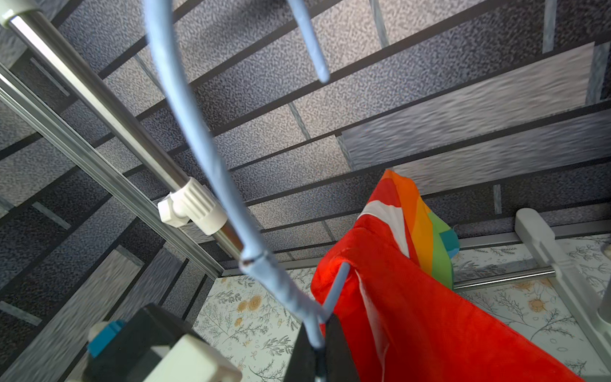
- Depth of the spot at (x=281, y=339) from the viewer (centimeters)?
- The depth is 53.9cm.
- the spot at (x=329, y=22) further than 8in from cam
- Yes
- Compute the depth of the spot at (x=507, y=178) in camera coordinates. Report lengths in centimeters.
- The camera is 41.8cm from the spot at (x=507, y=178).
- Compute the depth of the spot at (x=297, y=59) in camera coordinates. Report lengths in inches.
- The camera is 14.9in from the spot at (x=297, y=59).
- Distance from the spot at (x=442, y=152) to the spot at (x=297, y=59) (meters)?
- Close to 0.285m.
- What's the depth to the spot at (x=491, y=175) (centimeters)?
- Around 42.0cm.
